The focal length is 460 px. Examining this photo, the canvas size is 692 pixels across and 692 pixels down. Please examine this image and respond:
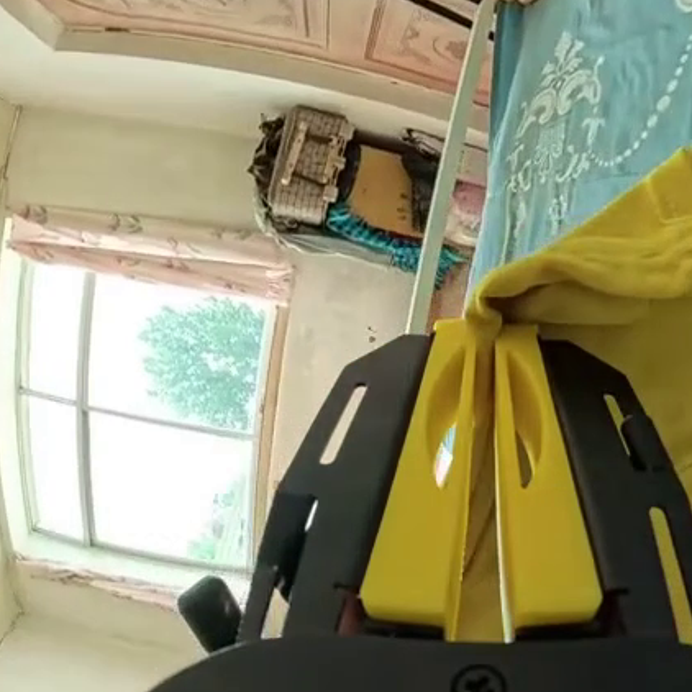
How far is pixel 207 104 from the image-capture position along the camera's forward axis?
2.204 metres

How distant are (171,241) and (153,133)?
696 millimetres

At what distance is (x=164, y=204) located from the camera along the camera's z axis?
8.976 feet

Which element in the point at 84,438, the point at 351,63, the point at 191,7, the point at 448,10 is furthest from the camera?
the point at 84,438

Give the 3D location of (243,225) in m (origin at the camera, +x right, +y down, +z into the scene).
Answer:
(-0.641, -0.712, 2.765)

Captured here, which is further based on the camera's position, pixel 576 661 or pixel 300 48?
pixel 300 48

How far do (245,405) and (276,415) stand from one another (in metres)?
0.318

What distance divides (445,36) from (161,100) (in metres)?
1.706

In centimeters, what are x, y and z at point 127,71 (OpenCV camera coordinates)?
(-107.2, -119.4, 182.3)

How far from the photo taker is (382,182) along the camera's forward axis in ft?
6.974

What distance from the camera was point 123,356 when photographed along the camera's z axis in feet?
10.367

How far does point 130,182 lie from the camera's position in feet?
8.879

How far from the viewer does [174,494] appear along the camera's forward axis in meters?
3.381

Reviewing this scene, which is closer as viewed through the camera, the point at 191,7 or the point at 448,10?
the point at 448,10

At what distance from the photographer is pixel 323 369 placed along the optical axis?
2.954 meters

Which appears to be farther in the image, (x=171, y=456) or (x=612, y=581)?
(x=171, y=456)

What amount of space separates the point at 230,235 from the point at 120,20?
1.397 m

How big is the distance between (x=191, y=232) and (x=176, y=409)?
4.073 feet

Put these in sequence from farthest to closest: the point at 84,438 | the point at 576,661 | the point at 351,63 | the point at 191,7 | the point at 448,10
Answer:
the point at 84,438 > the point at 351,63 > the point at 191,7 > the point at 448,10 > the point at 576,661

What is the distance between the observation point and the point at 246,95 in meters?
1.978

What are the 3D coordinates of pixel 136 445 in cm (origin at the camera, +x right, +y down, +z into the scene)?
(-157.5, 71.1, 330.1)

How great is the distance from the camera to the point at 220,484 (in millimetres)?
3362

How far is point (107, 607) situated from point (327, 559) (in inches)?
165.34
